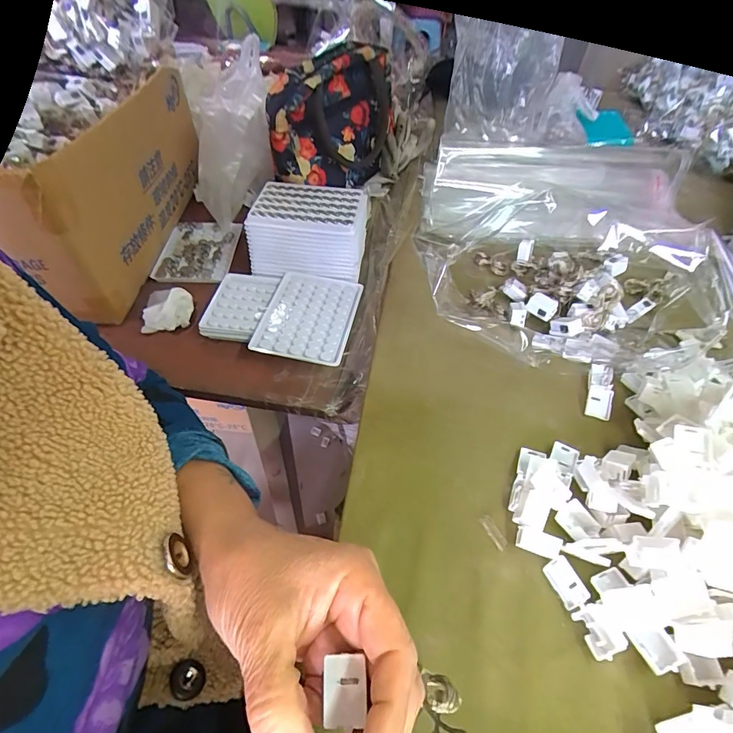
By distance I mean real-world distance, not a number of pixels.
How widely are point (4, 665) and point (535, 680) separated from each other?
26.5cm

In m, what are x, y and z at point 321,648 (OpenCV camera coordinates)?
(-0.022, 0.139, 0.213)

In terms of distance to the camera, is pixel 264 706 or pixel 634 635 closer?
pixel 264 706

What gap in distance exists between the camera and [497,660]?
25.3 centimetres

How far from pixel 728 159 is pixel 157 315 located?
0.839m

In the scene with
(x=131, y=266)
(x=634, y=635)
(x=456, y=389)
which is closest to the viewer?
(x=634, y=635)

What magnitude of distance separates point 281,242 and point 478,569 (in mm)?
385

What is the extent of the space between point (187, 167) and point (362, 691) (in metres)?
0.670

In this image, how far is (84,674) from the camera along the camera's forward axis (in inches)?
8.18

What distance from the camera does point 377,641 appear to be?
0.179 m

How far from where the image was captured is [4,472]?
0.654 ft

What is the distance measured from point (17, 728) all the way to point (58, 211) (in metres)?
0.374

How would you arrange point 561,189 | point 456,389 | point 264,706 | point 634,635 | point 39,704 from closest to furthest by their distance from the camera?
point 264,706, point 39,704, point 634,635, point 456,389, point 561,189

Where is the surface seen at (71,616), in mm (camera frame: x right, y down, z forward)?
(-142, 121, 208)

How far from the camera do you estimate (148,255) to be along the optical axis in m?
0.527

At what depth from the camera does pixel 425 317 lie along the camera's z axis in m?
0.439

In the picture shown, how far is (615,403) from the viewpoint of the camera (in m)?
0.372

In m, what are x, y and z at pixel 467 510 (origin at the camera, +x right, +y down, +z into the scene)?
(0.073, 0.103, 0.309)

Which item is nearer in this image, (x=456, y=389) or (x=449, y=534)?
(x=449, y=534)

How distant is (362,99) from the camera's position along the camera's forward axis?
2.019 feet

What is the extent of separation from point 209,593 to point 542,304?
371mm

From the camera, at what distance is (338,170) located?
1.993ft

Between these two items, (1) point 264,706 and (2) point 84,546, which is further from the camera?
(2) point 84,546
